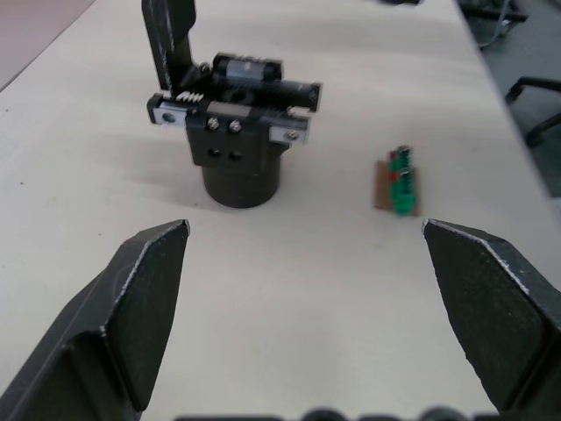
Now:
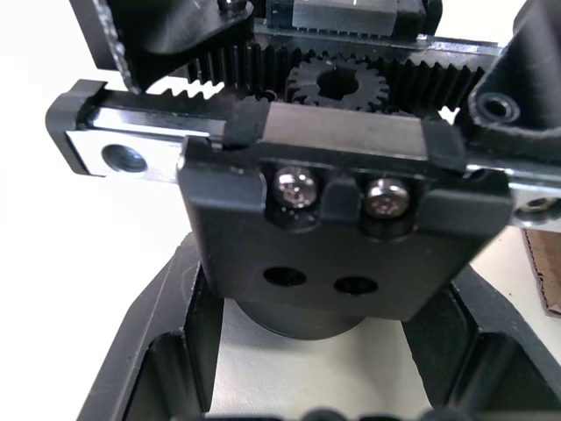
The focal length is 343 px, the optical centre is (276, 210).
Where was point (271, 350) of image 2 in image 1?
[243, 216]
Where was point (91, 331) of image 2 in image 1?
[161, 206]
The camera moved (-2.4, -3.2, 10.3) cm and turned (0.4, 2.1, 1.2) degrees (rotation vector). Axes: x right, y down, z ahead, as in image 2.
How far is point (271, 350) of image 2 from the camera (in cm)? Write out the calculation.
Match in image 1: (243, 216)
Lens distortion: small
Without the rotation = (243, 216) rotated by (-0.4, -2.1, -1.2) degrees = (230, 219)
Shift in y = 219 - 350 = -131 px
Pixels from centre = 219 - 210 = 9 px
Depth = (focal length · move down - pixels from centre · move ahead) / shift = (343 · (-3.2) - 9 · 10.3) / (-131) = (-1097.6 - 92.7) / (-131) = -1190.3 / (-131) = 9.1 cm
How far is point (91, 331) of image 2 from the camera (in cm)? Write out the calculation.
Match in image 1: (161, 206)
Lens distortion: small
Without the rotation = (161, 206) rotated by (-0.4, -2.1, -1.2) degrees = (147, 211)
Shift in y = 211 - 331 = -120 px
Pixels from centre = 211 - 210 = 1 px
Depth = (focal length · move down - pixels from centre · move ahead) / shift = (343 · (-3.2) - 1 · 10.3) / (-120) = (-1097.6 - 10.3) / (-120) = -1107.9 / (-120) = 9.2 cm
